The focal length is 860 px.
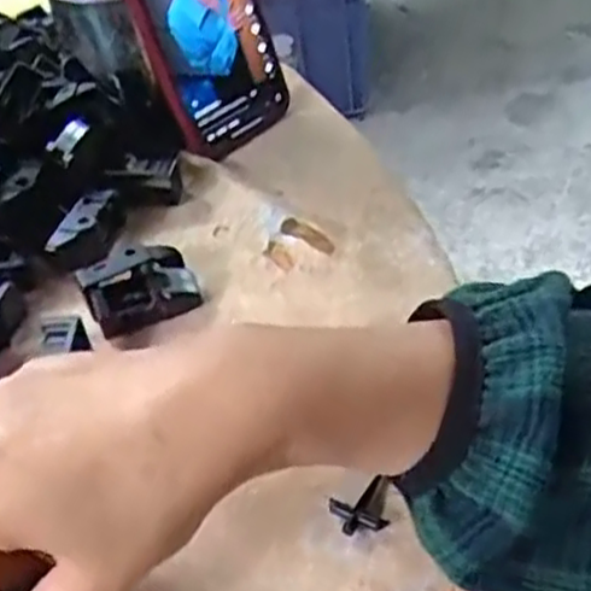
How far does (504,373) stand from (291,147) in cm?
25.6

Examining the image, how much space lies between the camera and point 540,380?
269 mm

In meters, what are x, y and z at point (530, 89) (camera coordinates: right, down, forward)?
(0.587, -0.515, 2.133)

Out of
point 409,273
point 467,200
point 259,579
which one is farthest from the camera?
point 467,200

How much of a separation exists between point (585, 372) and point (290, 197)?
0.698 ft

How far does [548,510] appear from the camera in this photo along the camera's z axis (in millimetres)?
284

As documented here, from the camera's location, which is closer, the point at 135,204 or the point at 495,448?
the point at 495,448

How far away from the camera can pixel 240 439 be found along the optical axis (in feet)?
0.778

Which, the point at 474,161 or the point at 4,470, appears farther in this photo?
the point at 474,161

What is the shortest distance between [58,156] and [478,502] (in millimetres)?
296

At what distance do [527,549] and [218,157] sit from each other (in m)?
0.289

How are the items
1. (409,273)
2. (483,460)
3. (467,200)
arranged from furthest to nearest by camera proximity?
(467,200)
(409,273)
(483,460)

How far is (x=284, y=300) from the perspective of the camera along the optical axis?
1.340ft

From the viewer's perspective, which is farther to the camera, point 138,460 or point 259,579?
point 259,579

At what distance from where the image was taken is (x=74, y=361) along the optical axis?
27.1 centimetres

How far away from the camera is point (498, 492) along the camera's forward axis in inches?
10.49

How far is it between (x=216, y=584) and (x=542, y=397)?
0.131m

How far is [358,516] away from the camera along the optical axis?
31.0cm

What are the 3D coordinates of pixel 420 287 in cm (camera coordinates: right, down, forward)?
(5.9, -0.4, 40.5)

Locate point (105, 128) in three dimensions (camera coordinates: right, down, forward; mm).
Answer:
(-101, -89, 456)

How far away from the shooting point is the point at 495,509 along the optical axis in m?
0.267

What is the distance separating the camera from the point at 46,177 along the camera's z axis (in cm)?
45.3

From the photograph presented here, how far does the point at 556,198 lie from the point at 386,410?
163.4cm
